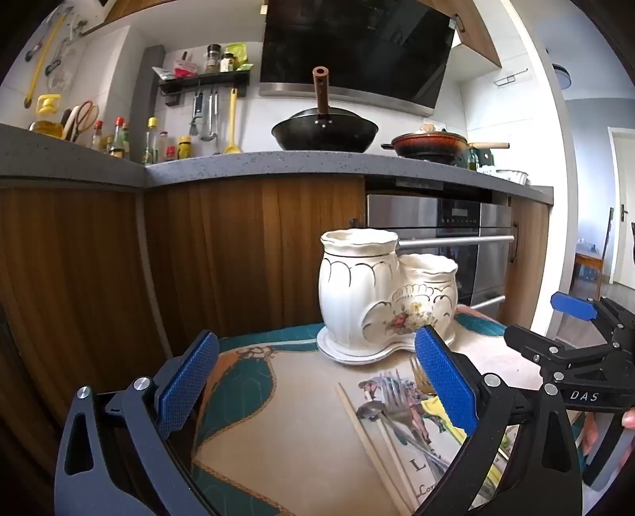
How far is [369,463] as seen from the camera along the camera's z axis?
0.143 meters

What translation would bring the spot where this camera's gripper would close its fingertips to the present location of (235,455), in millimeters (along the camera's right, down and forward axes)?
(-67, 124, 15)

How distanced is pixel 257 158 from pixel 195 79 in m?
0.734

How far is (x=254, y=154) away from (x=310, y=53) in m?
0.764

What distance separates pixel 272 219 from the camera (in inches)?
18.48

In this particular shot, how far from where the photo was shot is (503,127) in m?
0.902

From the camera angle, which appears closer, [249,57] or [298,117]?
[298,117]

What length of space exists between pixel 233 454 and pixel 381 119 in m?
1.316

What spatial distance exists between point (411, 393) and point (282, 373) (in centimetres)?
14.6

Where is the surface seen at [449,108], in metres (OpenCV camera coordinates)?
(0.804, -0.943, 1.118)

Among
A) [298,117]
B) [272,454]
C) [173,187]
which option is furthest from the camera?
[298,117]

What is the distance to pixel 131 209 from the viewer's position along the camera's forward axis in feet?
1.166

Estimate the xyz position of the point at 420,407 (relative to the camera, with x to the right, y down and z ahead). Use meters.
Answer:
(0.103, 0.144, 0.197)

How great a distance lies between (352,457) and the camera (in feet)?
0.491

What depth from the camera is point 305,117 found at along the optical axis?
2.001 feet

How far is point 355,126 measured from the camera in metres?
0.649

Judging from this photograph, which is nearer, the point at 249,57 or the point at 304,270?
the point at 304,270

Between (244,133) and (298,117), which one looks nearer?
(298,117)

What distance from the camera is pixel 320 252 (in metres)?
0.510

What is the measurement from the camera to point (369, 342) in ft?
0.842

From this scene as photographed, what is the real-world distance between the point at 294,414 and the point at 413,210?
50.4 cm

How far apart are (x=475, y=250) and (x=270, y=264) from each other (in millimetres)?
593

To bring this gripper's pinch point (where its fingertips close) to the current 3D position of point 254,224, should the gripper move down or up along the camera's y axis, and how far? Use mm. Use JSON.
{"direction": "up", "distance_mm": 108}

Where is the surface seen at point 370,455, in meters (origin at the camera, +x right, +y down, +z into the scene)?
(0.043, 0.158, 0.150)

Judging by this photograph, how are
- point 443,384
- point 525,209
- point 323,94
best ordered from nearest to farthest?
point 443,384
point 323,94
point 525,209

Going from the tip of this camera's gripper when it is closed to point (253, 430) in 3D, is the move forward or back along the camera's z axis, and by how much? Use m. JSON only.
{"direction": "forward", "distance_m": 0.046}

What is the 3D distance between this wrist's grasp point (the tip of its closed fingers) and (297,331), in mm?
233
